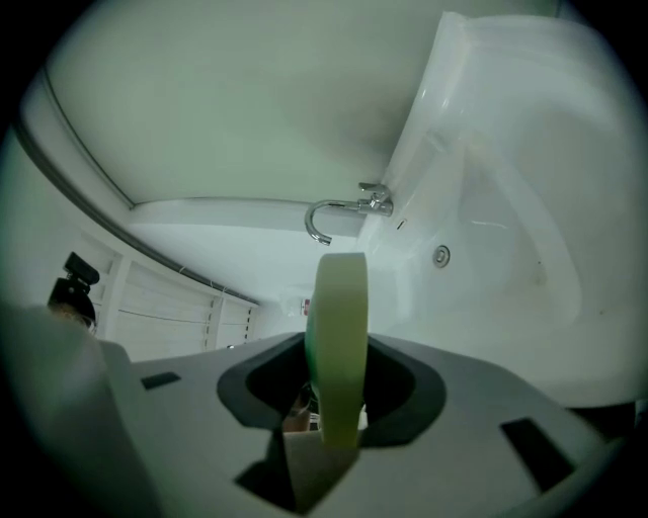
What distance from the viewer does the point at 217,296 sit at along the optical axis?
7.775 feet

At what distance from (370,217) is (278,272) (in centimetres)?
97.0

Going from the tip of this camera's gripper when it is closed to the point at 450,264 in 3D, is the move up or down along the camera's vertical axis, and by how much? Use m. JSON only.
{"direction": "up", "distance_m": 0.035}

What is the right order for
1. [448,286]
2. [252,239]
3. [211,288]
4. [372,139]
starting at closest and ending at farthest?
[448,286], [372,139], [252,239], [211,288]

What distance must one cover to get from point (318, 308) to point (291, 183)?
0.669 meters

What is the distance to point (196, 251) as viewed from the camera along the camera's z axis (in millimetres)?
1027

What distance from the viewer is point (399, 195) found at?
39.5 cm

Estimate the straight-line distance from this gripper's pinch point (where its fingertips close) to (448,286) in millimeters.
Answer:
417

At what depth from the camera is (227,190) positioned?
2.144ft

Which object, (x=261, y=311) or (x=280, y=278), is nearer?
(x=280, y=278)

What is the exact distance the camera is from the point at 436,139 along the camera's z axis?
0.234 metres

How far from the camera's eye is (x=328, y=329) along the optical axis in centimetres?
7.7

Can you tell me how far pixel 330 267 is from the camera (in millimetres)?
91

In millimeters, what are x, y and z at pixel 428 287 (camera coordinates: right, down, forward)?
(315, 94, 428)

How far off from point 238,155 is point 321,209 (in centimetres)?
43.9

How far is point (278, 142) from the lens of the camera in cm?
44.7

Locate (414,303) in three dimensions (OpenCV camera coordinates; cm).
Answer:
(29.9, 15.8, 48.2)

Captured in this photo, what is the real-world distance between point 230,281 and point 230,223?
1548 millimetres

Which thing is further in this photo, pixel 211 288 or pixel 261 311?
pixel 261 311

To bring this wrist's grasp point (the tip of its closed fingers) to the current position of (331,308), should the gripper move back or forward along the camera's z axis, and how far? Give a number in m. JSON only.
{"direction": "back", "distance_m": 0.027}

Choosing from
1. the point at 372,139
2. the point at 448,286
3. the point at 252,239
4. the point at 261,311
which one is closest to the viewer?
the point at 448,286

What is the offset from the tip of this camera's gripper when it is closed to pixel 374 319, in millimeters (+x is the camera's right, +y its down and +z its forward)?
(190, 195, 474)

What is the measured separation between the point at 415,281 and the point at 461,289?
18.5 centimetres

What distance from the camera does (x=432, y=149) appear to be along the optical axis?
249 millimetres

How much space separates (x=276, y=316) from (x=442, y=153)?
12.774 ft

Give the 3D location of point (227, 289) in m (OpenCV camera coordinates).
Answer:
(-1.864, 0.588, 2.479)

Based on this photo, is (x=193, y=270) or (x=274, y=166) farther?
(x=193, y=270)
